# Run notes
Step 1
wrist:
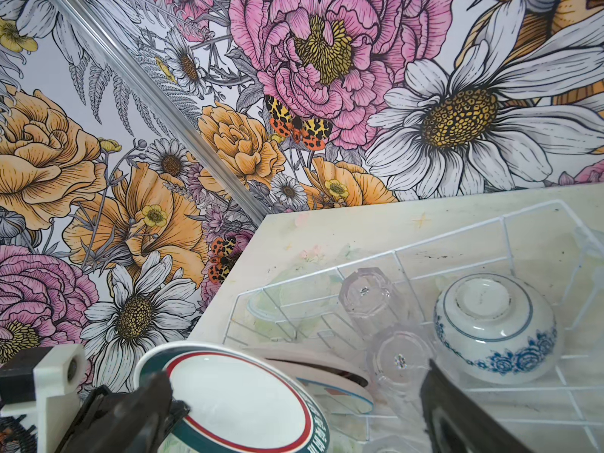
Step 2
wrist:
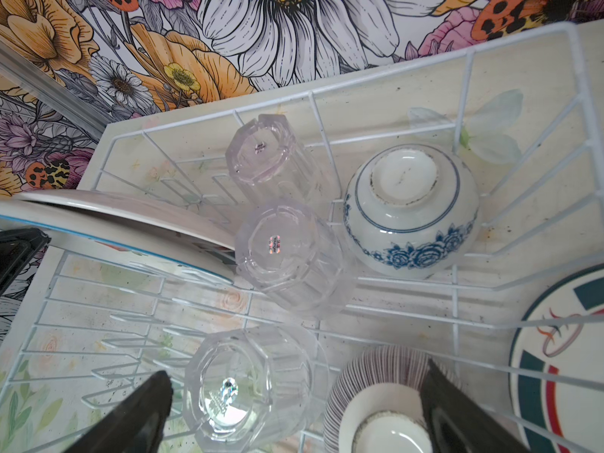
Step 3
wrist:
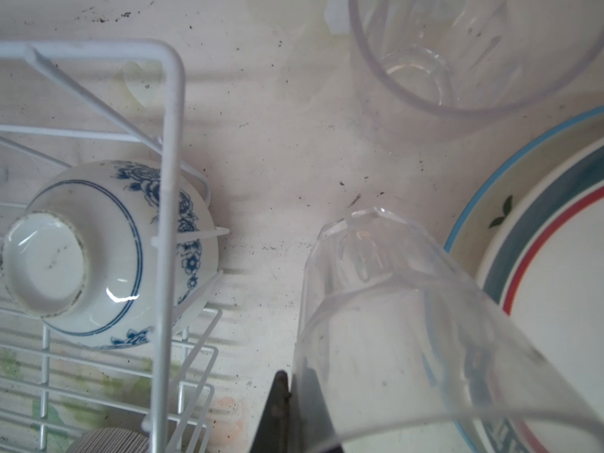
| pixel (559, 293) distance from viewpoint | 0.14 m |
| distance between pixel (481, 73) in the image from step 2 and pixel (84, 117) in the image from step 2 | 0.82 m |
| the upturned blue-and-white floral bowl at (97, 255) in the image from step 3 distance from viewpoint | 0.12 m |
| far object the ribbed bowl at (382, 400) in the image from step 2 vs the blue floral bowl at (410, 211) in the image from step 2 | the blue floral bowl |
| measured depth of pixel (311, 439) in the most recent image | 0.06 m |
